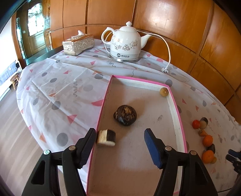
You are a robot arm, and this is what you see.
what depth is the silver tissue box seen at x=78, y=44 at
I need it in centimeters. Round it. roughly 38 centimeters
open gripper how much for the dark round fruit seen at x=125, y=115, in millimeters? roughly 46 millimeters
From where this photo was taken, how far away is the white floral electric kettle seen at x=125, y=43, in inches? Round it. roughly 13 inches
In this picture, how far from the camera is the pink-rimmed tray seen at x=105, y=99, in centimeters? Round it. roughly 21 centimeters
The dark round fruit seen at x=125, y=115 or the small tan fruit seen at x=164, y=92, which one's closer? the dark round fruit
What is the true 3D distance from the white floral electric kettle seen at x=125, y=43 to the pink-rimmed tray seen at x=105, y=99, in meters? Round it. roughly 0.27 meters
